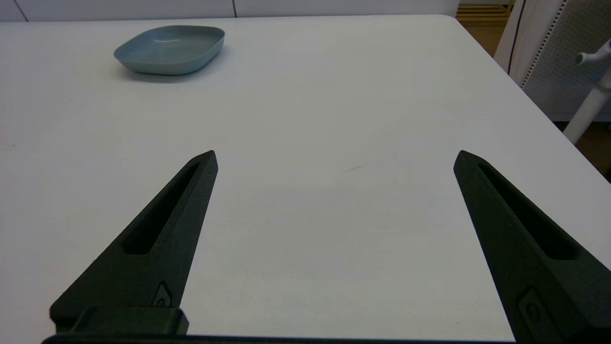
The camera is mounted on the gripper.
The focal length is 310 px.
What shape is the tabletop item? It is a shallow, rounded bowl shape that is wider at the rim than at the base.
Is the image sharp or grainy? The image looks a little soft and grainy.
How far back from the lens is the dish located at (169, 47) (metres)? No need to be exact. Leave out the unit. 0.52
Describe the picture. A robot gripper's two dark fingers are open over a white table with a grey-blue bowl near its far left edge.
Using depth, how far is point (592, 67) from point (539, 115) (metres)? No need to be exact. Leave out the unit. 1.05
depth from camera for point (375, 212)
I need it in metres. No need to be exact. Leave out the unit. 0.29
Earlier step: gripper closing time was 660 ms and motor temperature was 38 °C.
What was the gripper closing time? The gripper closing time was 660 ms.
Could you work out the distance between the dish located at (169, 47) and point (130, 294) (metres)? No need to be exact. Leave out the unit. 0.54
